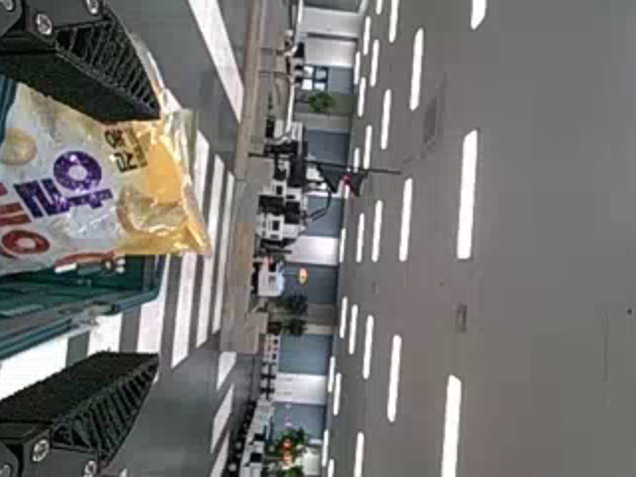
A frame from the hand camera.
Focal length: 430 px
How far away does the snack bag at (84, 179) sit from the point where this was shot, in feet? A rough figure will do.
1
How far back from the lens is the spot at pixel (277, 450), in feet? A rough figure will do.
33
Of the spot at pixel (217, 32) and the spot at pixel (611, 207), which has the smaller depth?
spot at pixel (611, 207)
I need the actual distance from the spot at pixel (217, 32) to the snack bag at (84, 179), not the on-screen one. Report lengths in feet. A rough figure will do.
16
